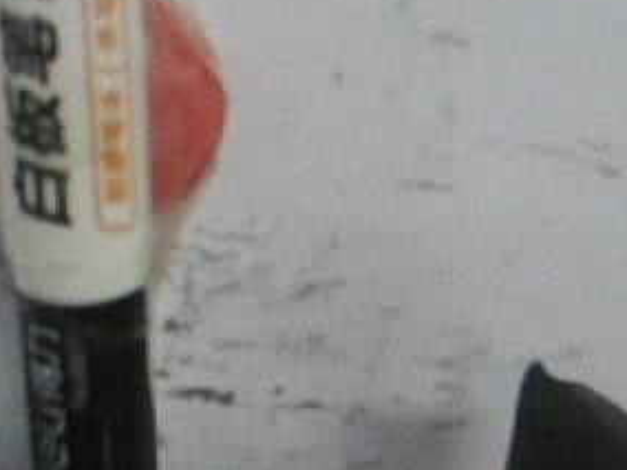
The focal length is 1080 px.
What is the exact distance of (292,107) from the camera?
0.434 feet

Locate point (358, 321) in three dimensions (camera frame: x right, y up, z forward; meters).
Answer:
(0.006, -0.011, 0.144)

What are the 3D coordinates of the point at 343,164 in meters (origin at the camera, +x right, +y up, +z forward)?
(0.004, 0.009, 0.136)

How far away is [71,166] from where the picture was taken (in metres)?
0.105

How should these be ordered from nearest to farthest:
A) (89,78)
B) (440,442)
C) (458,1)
(89,78)
(458,1)
(440,442)

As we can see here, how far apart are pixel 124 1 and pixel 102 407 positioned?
43 mm

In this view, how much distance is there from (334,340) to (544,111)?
0.131 feet

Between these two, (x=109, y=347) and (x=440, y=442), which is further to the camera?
(x=440, y=442)

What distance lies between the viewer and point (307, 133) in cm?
13.4

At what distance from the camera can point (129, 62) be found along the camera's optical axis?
0.340ft

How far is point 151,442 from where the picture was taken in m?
0.122

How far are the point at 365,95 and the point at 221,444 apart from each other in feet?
0.173

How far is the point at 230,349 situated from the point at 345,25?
4.6 cm

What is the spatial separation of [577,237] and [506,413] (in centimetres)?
2.7

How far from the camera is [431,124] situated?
13.5 cm

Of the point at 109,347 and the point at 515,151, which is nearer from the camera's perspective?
the point at 109,347

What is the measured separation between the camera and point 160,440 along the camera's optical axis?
0.149 meters

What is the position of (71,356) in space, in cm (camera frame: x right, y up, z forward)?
(-2.6, -1.3, 11.3)

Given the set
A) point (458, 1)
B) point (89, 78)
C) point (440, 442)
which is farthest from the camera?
point (440, 442)

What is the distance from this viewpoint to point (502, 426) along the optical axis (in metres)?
0.152

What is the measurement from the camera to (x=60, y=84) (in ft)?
0.332

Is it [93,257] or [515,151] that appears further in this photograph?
[515,151]
